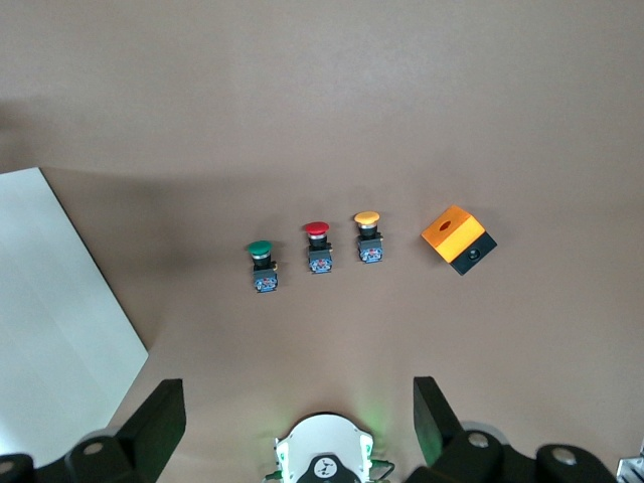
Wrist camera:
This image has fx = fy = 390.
> How far does the camera sit from the green button seen at (263, 264)?
A. 97.5 centimeters B. 61.7 centimeters
B
> What's the camera's distance to the orange block seen at (458, 239)?
A. 56.4 centimeters B. 39.7 centimeters
A
> Depth estimate for point (242, 307), please.
A. 66.6 centimeters B. 101.2 centimeters
A
> i need the depth for the red button seen at (318, 246)
A. 286.9 centimeters B. 132.3 centimeters C. 61.0 centimeters
C
> Quick sanity check: point (380, 33) more than 100 centimeters out from the camera?
A. No B. Yes
A
